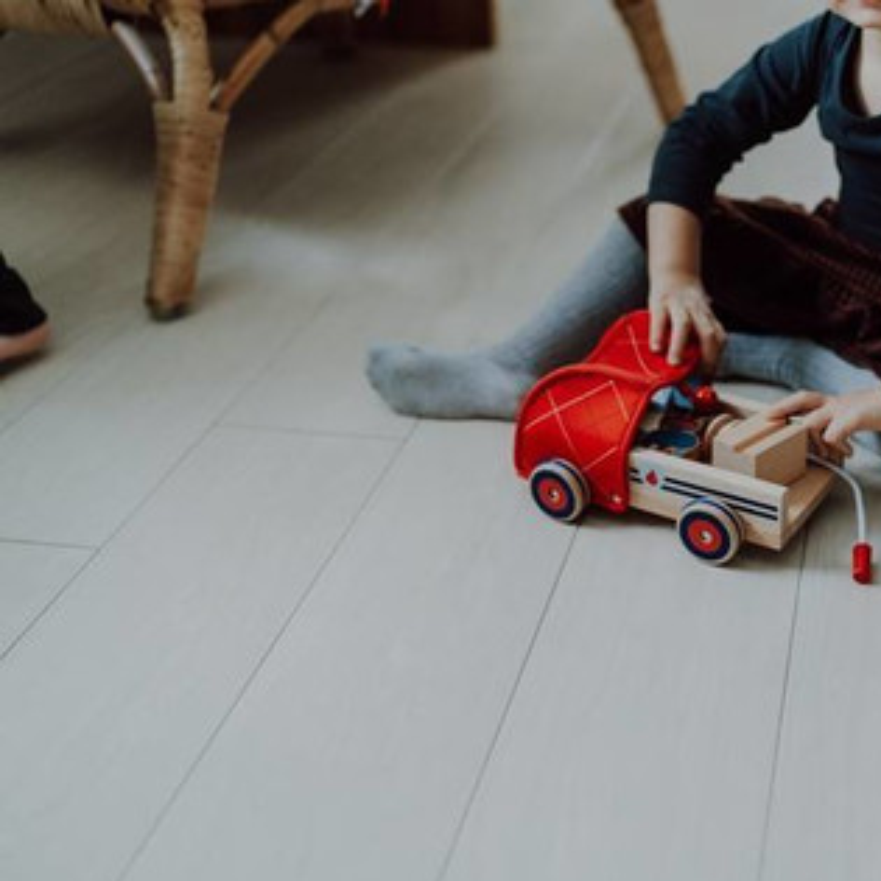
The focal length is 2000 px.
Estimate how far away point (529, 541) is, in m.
1.49
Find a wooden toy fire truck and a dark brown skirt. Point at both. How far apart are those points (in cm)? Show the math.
Wooden toy fire truck: pixel (669, 451), depth ≈ 148.5 cm
Dark brown skirt: pixel (848, 297), depth ≈ 160.6 cm
Gap across the image ≈ 18.9 cm
Depth gap = 160.6 − 148.5 = 12.1 cm
Straight-line distance = √(gap across the image² + depth gap²) = √(18.9² + 12.1²) = 22.4 cm
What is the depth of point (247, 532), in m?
1.50
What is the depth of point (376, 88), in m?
2.30
